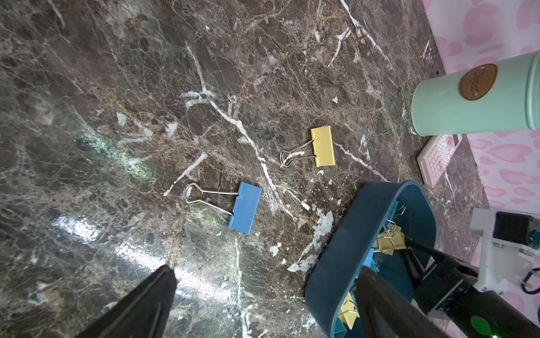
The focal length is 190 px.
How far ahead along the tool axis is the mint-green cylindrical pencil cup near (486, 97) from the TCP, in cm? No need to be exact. Roughly 23 centimetres
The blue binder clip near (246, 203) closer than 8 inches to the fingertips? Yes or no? Yes
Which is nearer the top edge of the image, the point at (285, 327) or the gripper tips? The gripper tips
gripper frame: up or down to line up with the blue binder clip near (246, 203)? Down
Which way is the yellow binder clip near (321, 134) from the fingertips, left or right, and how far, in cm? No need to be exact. Right 8 centimetres
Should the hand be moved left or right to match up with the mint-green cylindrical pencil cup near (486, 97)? Right
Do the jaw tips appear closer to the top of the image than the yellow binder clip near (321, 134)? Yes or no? No
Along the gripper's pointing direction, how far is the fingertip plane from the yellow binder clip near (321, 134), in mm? Roughly 182 millimetres
